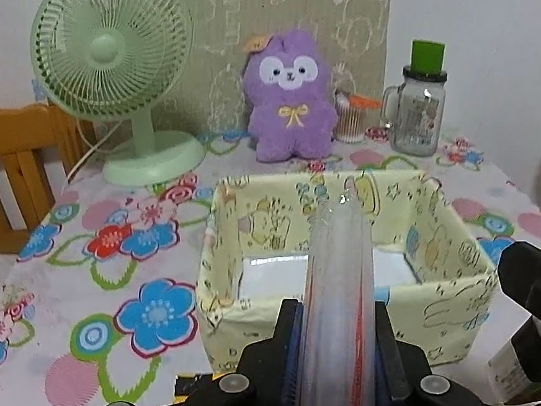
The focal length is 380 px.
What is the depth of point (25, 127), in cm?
54.4
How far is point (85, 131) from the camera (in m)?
0.586
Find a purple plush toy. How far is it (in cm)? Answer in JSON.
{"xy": [285, 79], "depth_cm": 55.3}
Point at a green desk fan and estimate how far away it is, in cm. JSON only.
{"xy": [113, 28], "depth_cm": 35.0}
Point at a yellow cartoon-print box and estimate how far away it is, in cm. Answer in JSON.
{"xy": [261, 216], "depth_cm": 34.7}
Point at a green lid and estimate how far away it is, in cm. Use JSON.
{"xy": [426, 54], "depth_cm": 53.4}
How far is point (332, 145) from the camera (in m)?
0.638
